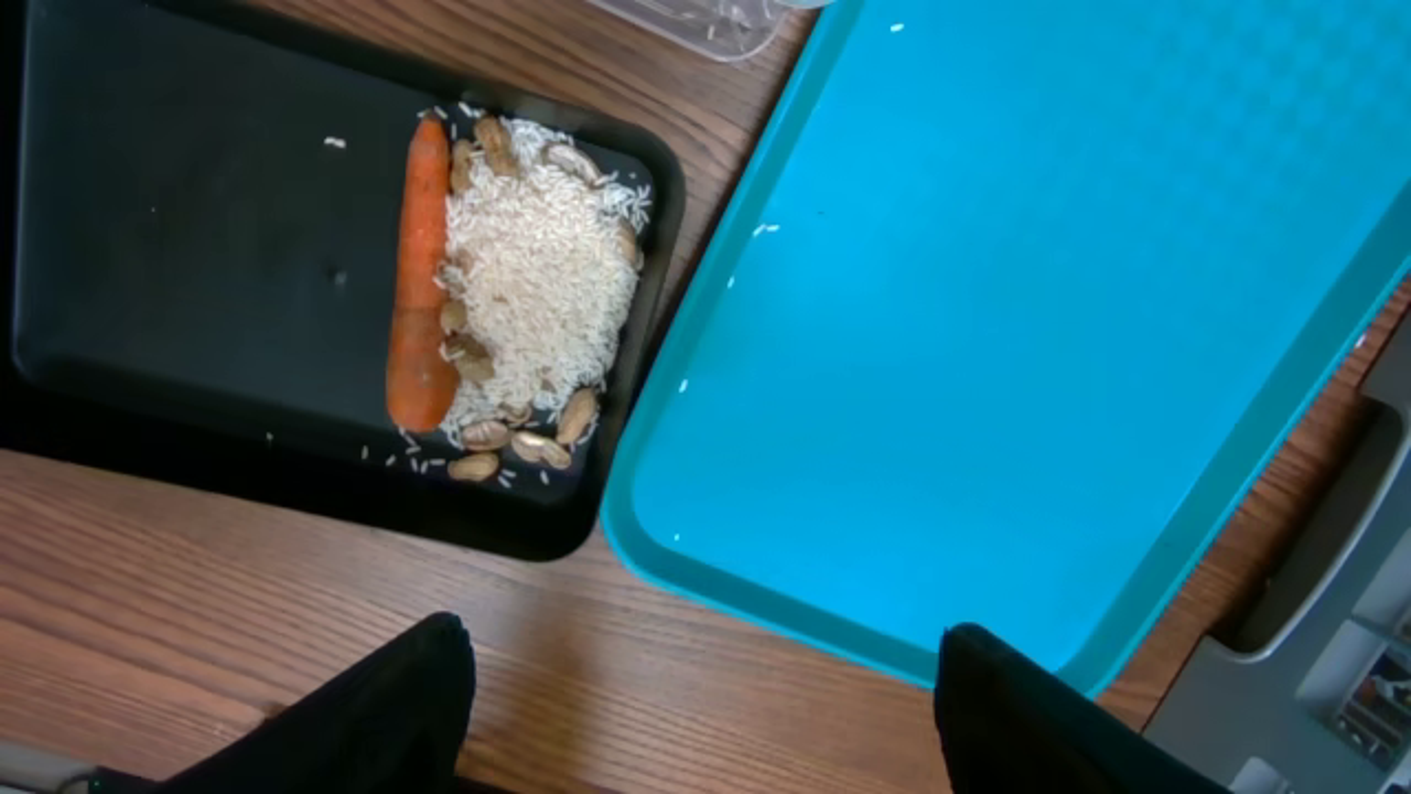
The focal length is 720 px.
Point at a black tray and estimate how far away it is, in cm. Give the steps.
Position in the image: (203, 228)
Opposite edges: (261, 499), (358, 42)
Span in the image = √((358 - 261)² + (499 - 42)²) = 467 px
Real span ≈ 19.9 cm
Distance from the camera = focal length × real span / span in the image = 720 × 19.9 / 467 = 30.7 cm
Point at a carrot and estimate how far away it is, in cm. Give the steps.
Position in the image: (424, 378)
Opposite edges: (422, 122), (422, 431)
Span in the image = 431 - 122 = 309 px
Real span ≈ 12.5 cm
Distance from the camera = focal length × real span / span in the image = 720 × 12.5 / 309 = 29.1 cm
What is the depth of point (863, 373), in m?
0.34
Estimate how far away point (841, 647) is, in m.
0.37
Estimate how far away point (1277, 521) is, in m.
0.39
